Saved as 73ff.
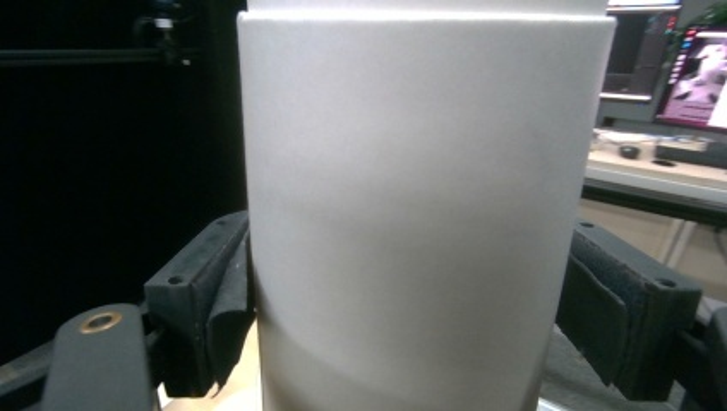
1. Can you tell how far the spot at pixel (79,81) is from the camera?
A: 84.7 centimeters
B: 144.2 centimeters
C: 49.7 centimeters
A
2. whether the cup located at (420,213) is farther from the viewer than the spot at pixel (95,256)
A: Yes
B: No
B
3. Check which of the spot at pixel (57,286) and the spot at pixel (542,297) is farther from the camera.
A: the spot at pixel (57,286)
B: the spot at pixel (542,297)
A
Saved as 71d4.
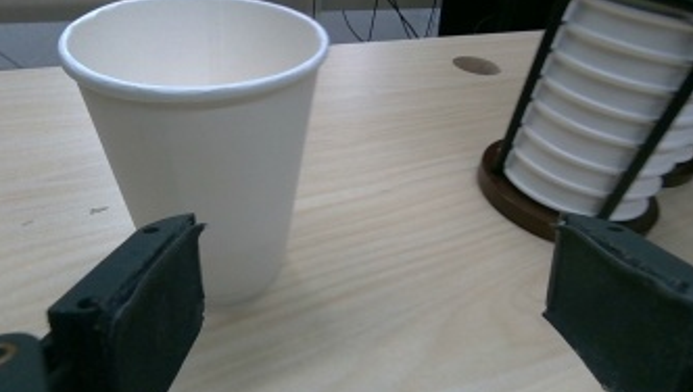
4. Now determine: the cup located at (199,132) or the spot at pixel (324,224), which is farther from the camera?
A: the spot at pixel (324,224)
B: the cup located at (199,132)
A
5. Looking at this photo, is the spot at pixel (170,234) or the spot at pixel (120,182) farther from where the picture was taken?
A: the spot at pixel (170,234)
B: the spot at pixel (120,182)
B
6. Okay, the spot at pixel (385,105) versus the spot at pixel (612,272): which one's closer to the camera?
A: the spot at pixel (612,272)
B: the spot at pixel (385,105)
A
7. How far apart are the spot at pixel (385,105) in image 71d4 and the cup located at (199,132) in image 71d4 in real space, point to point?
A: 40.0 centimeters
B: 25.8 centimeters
B
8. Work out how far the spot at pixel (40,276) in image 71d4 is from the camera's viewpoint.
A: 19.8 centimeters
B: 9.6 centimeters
A
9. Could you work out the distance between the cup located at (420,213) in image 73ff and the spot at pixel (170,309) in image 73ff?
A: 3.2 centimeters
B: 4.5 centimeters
B
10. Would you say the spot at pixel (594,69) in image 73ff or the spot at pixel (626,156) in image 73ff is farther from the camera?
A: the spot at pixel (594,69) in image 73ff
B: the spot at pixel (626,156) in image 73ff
B
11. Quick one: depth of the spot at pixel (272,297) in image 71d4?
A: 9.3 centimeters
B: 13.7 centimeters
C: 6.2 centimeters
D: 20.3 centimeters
D
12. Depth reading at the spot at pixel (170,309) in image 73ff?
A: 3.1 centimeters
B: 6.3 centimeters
B
